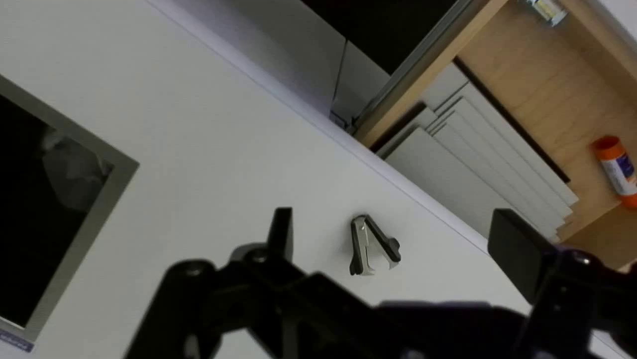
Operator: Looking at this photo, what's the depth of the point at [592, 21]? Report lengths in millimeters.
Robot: 317mm, roughly.
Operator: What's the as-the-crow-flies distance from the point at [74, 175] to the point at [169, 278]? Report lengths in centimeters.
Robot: Somewhere around 32.9cm.
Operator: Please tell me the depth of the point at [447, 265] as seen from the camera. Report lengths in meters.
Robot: The depth is 0.371m.
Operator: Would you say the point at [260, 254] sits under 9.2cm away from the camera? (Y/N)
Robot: N
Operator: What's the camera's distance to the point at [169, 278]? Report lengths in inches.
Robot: Estimated at 4.1in.
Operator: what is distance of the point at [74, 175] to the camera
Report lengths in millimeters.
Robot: 362mm, roughly.
